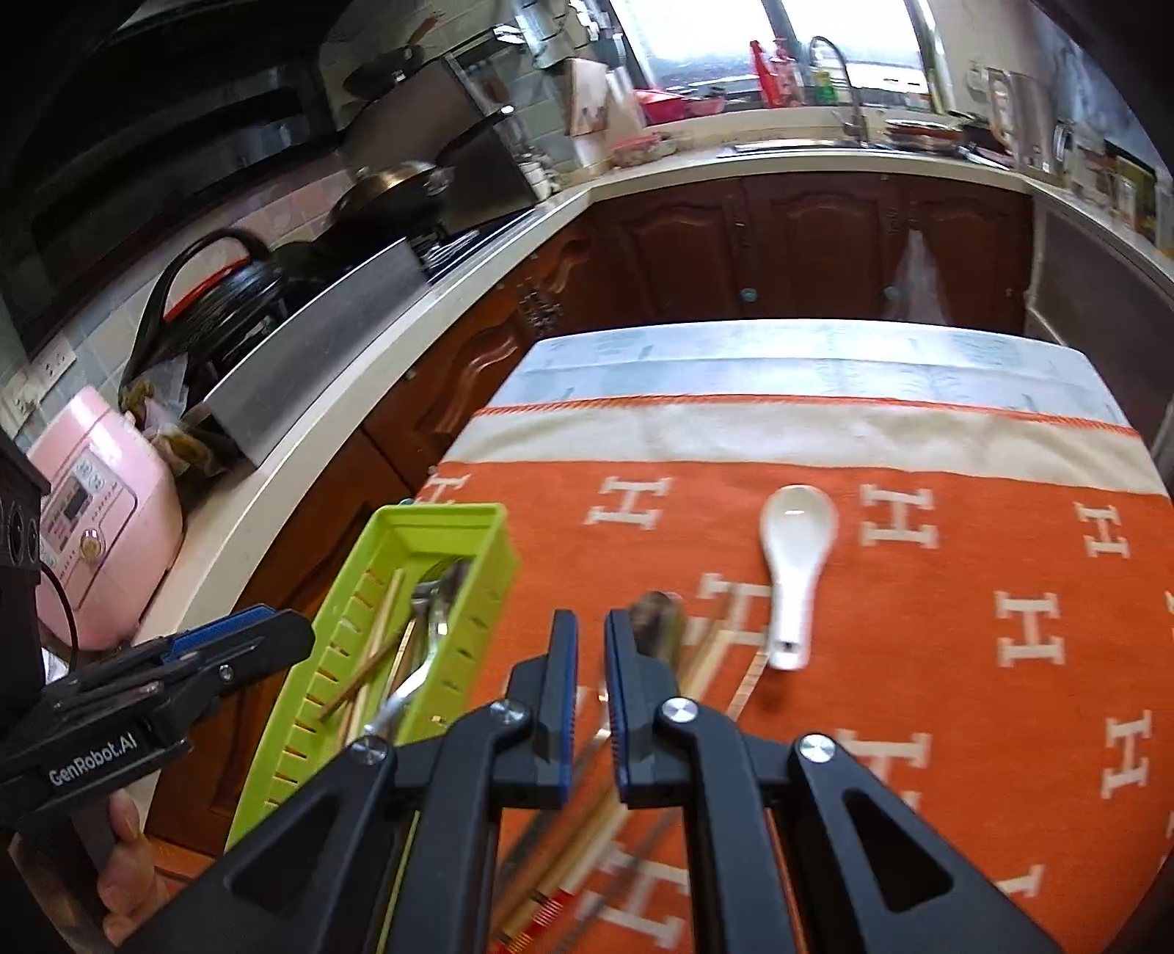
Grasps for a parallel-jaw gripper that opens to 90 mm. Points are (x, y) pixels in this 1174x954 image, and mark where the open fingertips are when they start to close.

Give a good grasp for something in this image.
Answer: [[739, 561], [858, 553]]

